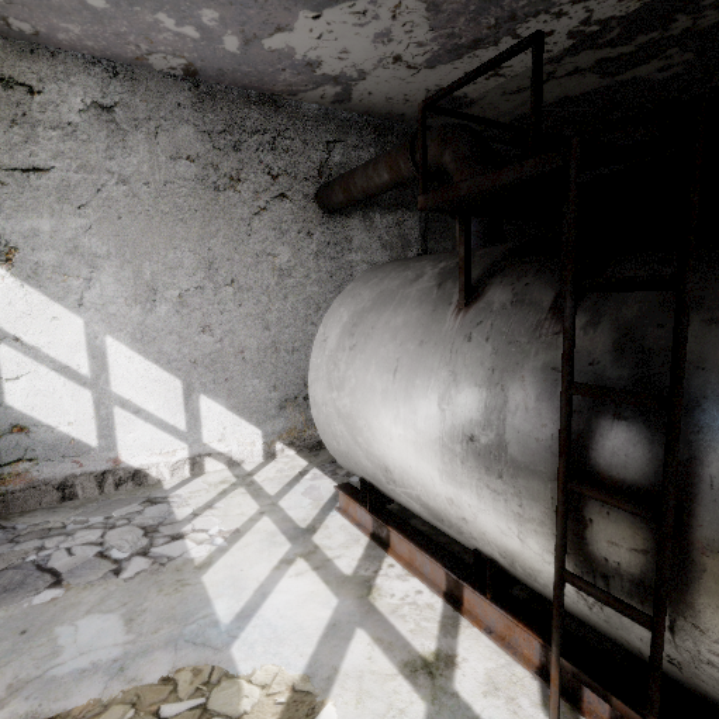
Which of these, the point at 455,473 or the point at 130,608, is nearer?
the point at 455,473

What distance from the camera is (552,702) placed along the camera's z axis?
2991mm

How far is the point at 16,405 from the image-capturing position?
22.8ft

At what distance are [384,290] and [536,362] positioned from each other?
2630 millimetres

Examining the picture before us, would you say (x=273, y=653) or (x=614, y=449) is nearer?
(x=614, y=449)

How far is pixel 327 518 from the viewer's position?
257 inches

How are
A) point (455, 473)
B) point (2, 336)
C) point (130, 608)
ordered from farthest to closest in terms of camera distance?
point (2, 336)
point (130, 608)
point (455, 473)

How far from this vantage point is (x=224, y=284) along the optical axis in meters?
8.33

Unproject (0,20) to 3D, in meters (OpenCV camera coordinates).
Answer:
(-4.74, -4.48, 6.15)

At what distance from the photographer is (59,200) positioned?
6.99 meters

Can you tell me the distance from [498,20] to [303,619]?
7909mm

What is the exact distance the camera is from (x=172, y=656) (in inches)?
160

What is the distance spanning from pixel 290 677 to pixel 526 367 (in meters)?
3.20

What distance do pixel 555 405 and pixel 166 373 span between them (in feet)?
22.5

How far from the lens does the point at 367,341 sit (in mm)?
5139

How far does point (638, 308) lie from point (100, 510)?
25.1 ft

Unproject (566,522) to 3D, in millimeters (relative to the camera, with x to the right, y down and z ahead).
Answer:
(1315, 1038, 2811)

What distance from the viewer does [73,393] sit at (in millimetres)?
7318

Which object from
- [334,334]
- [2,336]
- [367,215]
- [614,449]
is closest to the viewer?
[614,449]

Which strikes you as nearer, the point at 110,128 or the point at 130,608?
the point at 130,608

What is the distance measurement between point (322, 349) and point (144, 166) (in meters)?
4.52

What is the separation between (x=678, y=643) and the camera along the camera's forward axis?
249 cm

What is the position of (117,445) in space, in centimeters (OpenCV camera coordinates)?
(-409, 146, 770)
